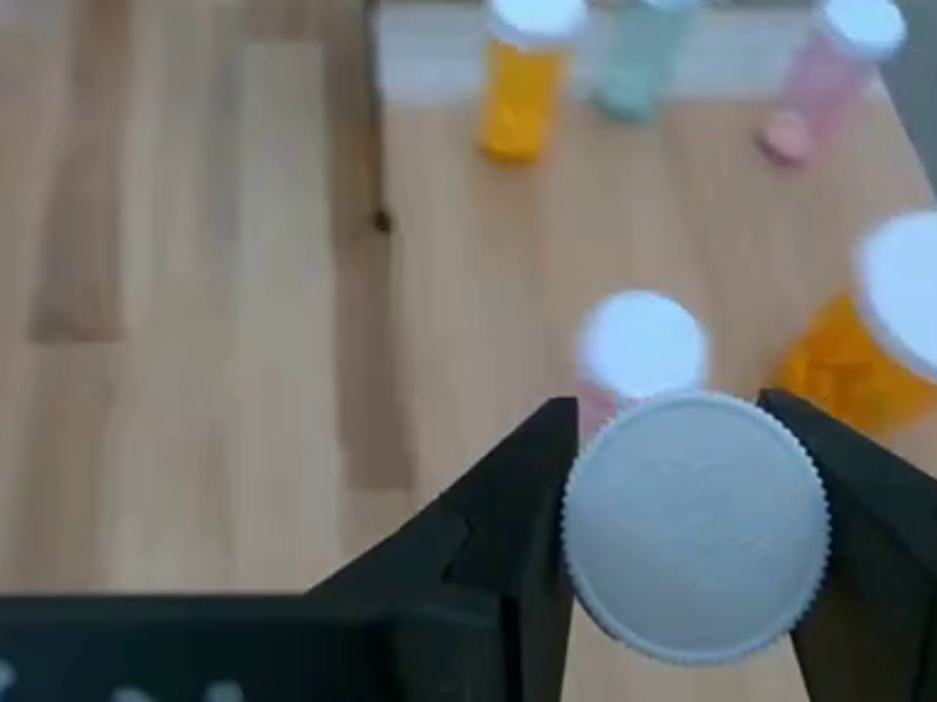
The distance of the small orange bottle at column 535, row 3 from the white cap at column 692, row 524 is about 17.3 centimeters.
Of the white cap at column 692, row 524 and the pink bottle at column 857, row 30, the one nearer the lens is the white cap.
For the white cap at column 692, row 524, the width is 2.6 centimeters.
